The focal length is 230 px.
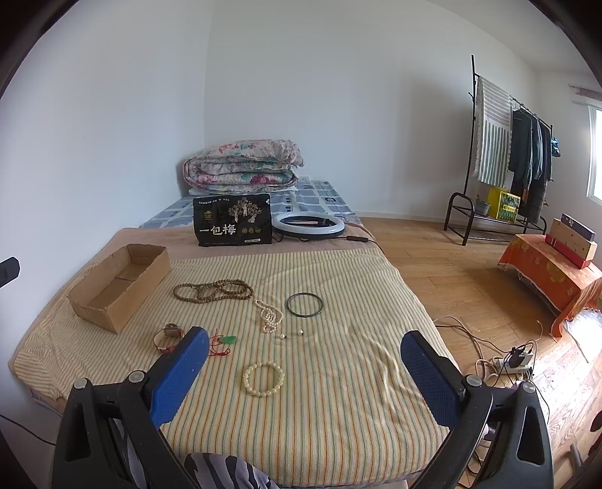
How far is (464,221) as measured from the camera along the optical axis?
6.374 feet

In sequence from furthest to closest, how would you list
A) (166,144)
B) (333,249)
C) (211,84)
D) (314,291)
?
(211,84) > (166,144) > (333,249) > (314,291)

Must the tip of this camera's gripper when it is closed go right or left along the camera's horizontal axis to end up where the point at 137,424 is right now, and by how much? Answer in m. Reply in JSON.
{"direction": "left", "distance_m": 0.047}

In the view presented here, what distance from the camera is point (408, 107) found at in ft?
4.918

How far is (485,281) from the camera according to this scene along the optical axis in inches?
43.91

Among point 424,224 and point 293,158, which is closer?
point 293,158

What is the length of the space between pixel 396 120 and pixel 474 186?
3.160ft

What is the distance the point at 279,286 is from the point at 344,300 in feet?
0.461

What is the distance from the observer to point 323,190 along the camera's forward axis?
1.473 m

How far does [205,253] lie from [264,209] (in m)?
0.212

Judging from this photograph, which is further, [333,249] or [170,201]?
[170,201]

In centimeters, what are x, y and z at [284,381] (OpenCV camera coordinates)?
(-2.6, 16.9, 29.6)

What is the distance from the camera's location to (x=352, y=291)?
488 millimetres

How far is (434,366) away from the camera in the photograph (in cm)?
7.0

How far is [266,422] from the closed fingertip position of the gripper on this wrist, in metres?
0.202

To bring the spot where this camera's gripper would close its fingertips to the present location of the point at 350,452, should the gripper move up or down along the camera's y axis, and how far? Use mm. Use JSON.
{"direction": "down", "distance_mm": 189}

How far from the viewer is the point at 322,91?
145.3 cm

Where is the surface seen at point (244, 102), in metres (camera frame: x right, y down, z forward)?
(-0.454, -1.236, 1.459)

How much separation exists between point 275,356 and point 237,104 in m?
1.834

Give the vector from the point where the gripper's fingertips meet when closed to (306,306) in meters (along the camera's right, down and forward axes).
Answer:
(0.007, 0.051, 0.312)

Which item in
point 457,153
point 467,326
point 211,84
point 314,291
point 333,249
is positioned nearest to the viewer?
point 314,291

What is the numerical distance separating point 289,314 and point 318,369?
0.439 ft

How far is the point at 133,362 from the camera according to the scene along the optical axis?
28.5cm

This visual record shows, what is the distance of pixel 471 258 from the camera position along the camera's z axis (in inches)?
54.22

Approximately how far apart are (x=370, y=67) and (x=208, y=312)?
2.046 metres

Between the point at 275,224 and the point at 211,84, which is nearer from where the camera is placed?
the point at 275,224

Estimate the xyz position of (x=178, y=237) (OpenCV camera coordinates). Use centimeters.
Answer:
(-42.7, -8.1, 71.5)
